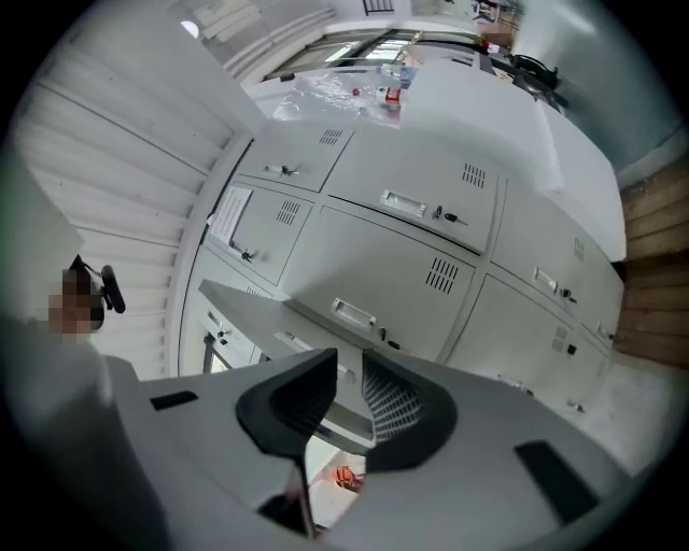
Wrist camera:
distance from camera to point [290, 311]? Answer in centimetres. 38.8 centimetres.
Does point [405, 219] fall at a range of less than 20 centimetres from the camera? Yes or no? No.
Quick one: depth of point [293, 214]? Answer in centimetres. 44.0 centimetres.
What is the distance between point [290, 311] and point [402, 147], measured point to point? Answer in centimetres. 53.4 centimetres.
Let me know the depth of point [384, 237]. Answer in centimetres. 37.4 centimetres.
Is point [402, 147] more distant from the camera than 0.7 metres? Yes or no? No.
